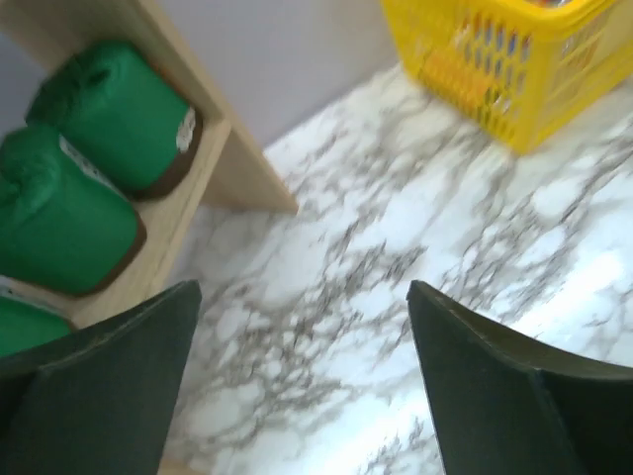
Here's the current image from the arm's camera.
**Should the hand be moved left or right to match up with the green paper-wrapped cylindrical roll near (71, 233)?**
Left

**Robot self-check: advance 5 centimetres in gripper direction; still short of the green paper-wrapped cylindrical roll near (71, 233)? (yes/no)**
Yes

